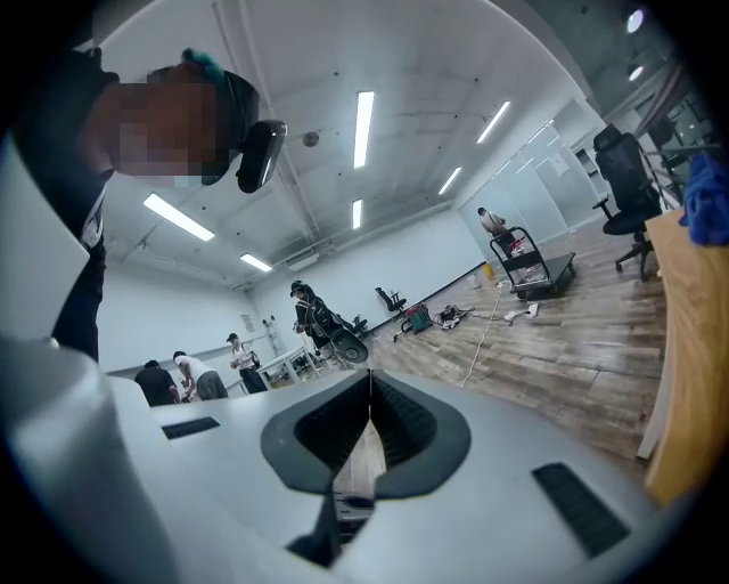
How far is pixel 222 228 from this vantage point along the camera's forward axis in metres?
2.68

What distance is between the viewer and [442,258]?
5.73 metres

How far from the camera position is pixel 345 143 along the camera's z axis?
2.68 m

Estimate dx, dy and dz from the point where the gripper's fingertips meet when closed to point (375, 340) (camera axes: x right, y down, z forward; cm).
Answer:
(16.2, 122.6, 391.3)

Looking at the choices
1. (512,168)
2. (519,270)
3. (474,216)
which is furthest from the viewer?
(474,216)

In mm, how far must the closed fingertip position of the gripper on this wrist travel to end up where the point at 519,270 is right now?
2439

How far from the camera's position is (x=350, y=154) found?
3.00 metres

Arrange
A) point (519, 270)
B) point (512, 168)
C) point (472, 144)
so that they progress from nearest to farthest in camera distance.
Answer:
point (519, 270)
point (512, 168)
point (472, 144)

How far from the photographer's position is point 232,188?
7.016 ft

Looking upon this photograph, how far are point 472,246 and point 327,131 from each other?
5893mm

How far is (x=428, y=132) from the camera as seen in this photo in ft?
10.42

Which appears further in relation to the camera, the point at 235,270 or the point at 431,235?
the point at 431,235

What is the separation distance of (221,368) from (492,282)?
6067mm

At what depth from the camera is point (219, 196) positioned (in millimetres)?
2085

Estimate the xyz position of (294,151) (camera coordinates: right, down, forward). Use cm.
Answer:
(-125.2, -228.7, 232.3)

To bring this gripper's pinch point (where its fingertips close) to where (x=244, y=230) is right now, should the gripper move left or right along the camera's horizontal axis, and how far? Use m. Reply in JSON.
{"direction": "left", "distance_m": 2.653}

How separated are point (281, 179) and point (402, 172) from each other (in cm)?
333.7

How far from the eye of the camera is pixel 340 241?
5199 mm

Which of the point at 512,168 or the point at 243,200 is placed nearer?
the point at 243,200

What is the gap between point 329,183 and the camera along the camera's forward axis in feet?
11.42

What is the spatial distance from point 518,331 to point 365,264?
4.65 meters

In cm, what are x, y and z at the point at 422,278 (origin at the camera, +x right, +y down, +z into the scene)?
(177.6, -27.5, 560.9)

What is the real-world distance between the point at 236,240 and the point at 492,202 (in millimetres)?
7078

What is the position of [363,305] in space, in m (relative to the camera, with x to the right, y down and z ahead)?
(-0.156, 0.569, 5.405)

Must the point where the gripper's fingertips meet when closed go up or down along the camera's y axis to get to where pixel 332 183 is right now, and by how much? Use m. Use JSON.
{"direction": "up", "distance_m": 2.409}

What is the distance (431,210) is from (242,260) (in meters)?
6.19

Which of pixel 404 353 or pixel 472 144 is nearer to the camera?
pixel 404 353
